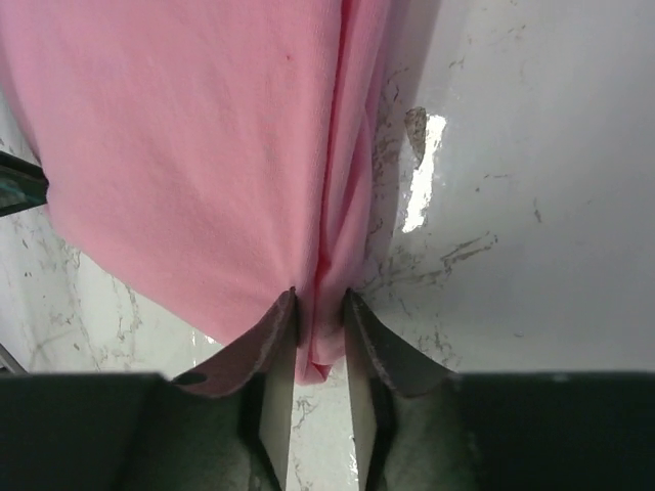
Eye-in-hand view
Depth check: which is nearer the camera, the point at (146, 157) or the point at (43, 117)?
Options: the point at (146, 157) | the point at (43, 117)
the point at (146, 157)
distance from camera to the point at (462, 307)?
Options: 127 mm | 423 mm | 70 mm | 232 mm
127 mm
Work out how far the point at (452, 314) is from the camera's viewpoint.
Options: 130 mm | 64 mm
130 mm
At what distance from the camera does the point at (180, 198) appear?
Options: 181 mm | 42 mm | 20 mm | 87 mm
181 mm
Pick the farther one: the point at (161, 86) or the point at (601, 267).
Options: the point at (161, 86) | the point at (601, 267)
the point at (161, 86)
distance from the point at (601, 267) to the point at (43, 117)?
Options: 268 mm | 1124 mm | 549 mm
268 mm
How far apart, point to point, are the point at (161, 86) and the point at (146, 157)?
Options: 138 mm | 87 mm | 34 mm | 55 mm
34 mm
